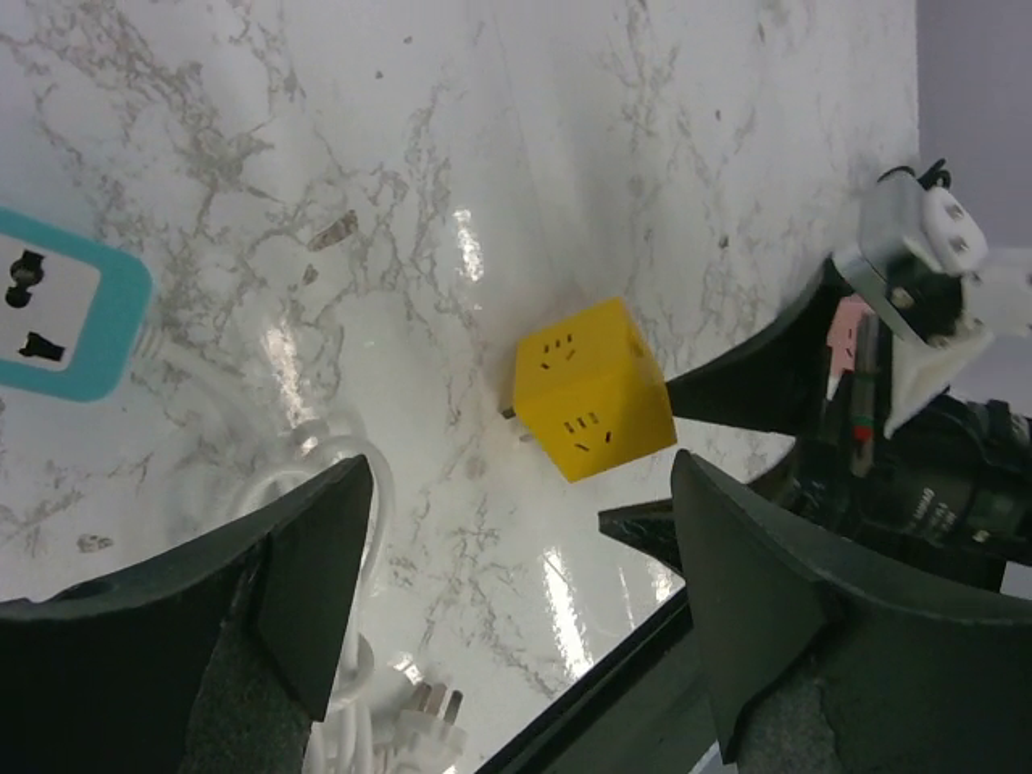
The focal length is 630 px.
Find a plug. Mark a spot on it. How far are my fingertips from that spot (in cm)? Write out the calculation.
Where the fingertips would meet: at (518, 468), depth ≈ 14.9 cm
Plug: at (428, 745), depth ≈ 29.2 cm
Ahead = object depth - fingertip depth = 29.2 - 14.9 = 14.3 cm
Right of the fingertips ≈ -4.4 cm
Down from the fingertips ≈ 14.8 cm
Distance = √(ahead² + right² + down²) = √(14.3² + (-4.4)² + 14.8²) = 21.0 cm
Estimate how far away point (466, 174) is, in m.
0.305
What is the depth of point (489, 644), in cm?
34.7
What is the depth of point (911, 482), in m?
0.232
